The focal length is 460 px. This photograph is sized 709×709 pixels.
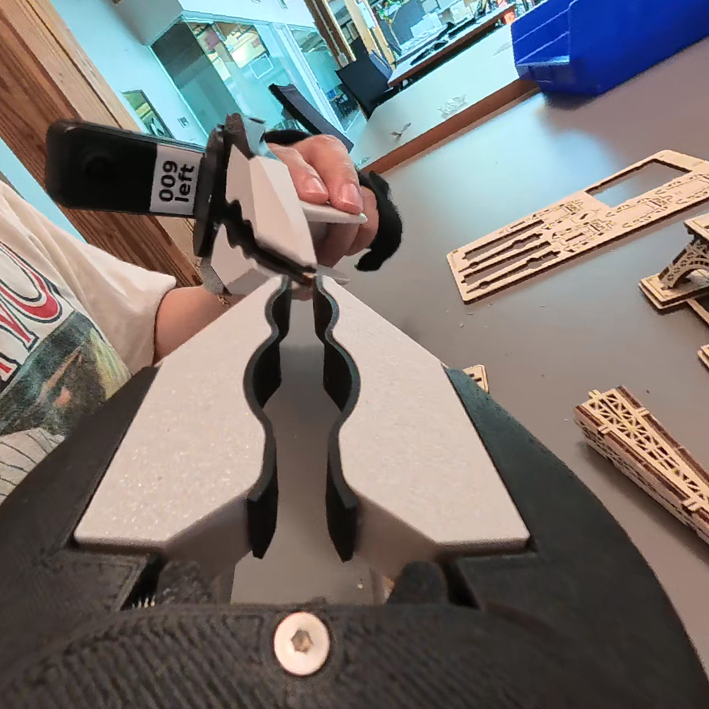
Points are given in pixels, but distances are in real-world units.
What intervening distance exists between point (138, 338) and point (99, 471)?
0.397m

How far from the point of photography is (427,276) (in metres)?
0.389

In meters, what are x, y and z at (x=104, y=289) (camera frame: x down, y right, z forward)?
(-0.063, -0.237, 0.407)

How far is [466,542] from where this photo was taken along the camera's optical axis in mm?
68

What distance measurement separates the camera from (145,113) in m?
4.155

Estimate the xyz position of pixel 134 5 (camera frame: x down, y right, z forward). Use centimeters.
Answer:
(-360.3, -228.3, 426.3)

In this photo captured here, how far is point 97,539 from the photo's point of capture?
0.203ft

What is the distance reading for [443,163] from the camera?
25.53 inches

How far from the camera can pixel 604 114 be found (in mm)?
476

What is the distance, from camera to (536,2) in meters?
4.081

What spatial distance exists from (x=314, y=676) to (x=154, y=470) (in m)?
0.038

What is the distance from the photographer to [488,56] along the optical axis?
1162 mm

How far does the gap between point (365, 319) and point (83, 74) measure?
3.342 ft

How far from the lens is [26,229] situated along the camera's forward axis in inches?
12.99

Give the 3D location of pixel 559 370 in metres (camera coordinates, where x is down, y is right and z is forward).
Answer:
(0.006, 0.095, 0.235)
